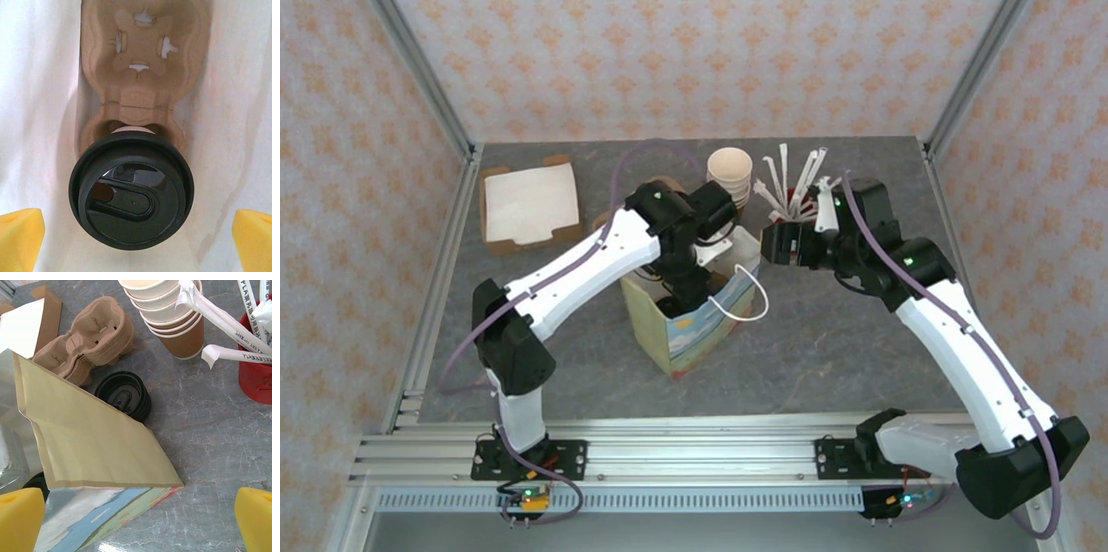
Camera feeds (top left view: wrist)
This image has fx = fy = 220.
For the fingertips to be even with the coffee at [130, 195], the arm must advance 4.1 cm.
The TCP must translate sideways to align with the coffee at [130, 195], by 0.5 cm left.
